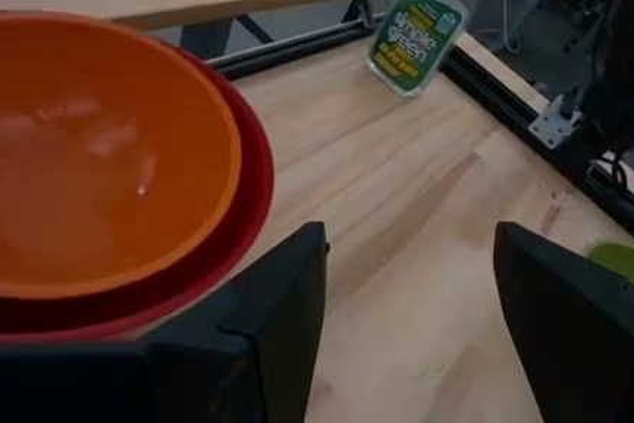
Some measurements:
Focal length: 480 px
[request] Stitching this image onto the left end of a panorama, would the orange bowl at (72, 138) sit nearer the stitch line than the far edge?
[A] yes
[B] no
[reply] [B] no
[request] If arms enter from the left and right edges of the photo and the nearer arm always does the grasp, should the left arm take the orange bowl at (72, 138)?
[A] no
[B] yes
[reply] [B] yes
